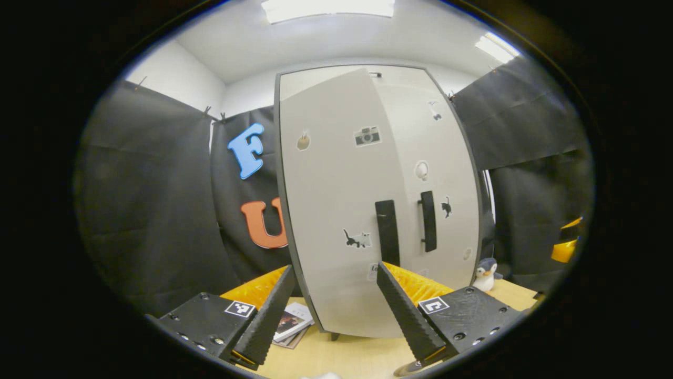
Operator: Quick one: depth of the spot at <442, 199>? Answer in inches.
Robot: 11.8 in
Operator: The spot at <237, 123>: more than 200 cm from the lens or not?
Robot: no
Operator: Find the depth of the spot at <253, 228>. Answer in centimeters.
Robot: 83.0 cm
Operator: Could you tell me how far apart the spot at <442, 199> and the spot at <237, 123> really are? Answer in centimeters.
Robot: 112.1 cm
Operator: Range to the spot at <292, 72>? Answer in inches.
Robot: 15.1 in
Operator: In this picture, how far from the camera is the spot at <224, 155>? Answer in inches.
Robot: 32.5 in
